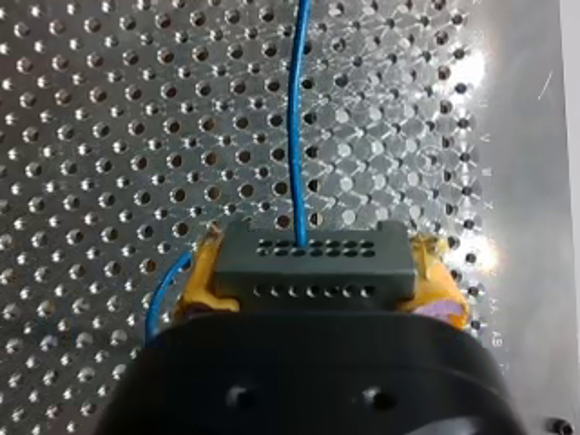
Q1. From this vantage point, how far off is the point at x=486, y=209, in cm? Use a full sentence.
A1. The point at x=486, y=209 sits 33.1 cm from the camera.

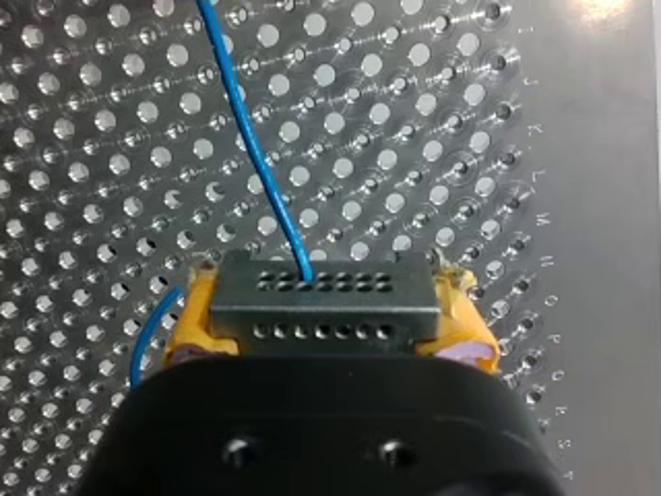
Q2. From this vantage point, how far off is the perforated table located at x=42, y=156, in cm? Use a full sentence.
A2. The perforated table located at x=42, y=156 sits 31.1 cm from the camera.

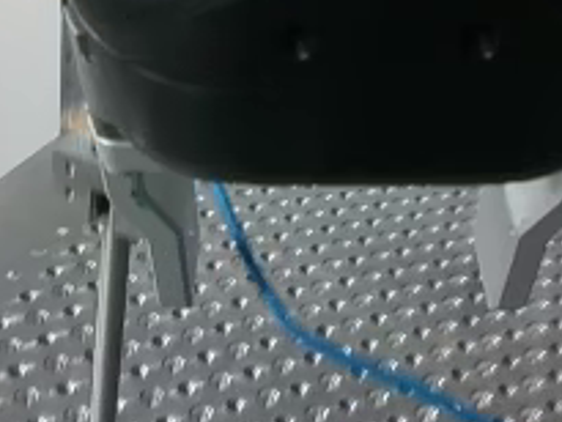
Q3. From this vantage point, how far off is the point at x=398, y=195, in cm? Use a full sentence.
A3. The point at x=398, y=195 sits 47.5 cm from the camera.

